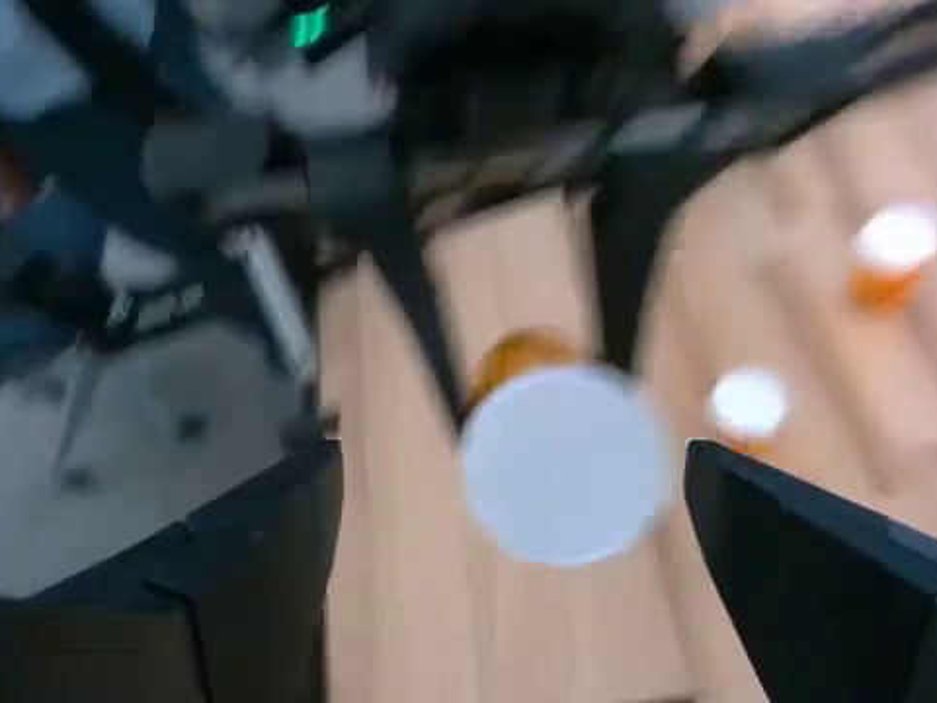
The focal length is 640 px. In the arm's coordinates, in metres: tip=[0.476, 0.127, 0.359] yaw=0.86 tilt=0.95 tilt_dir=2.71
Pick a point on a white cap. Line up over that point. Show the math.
White cap: at (565, 463)
Where the gripper would land: (571, 523)
Offset right in the image ≈ 0.001 m
Offset up in the image ≈ 0.011 m
Image right, in the arm's axes = (cos(yaw), sin(yaw)) = (cos(0.86), sin(0.86)) = (0.652, 0.758)
Image up, in the arm's axes = (-sin(yaw), cos(yaw)) = (-0.758, 0.652)
Move = offset right × image right + offset up × image up = 0.001 × (0.652, 0.758) + 0.011 × (-0.758, 0.652) = (-0.008, 0.008) m
Target = tip + move = (0.476, 0.127) + (-0.008, 0.008) = (0.468, 0.135) m
Distance to move = √((-0.008)² + 0.008²) = 0.011 m
Lined up before the move (within 0.02 m)? 0.011 < 0.02, so yes
